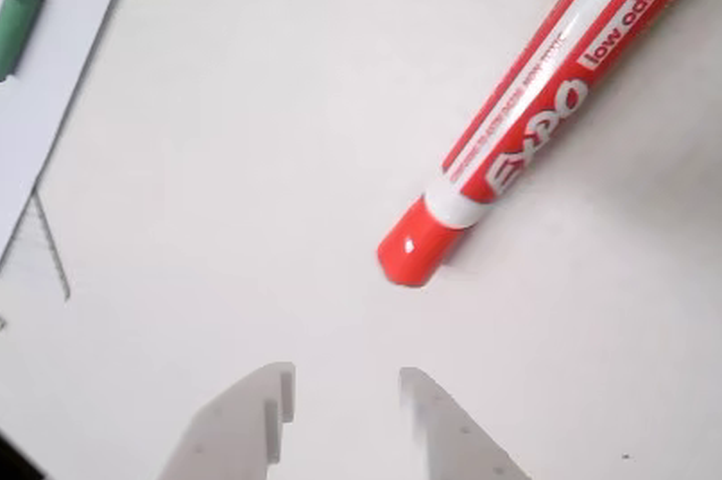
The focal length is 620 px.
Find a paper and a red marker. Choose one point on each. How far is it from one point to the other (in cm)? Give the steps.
Paper: at (68, 60), depth ≈ 22.4 cm
Red marker: at (579, 54), depth ≈ 13.3 cm
Difference in the image plane ≈ 15.5 cm
Depth difference = 22.4 - 13.3 = 9.1 cm
Total distance = √(difference in the image plane² + depth difference²) = √(15.5² + 9.1²) = 18.0 cm
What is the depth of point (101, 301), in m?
0.292
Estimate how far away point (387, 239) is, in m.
0.183
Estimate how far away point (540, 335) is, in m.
0.188
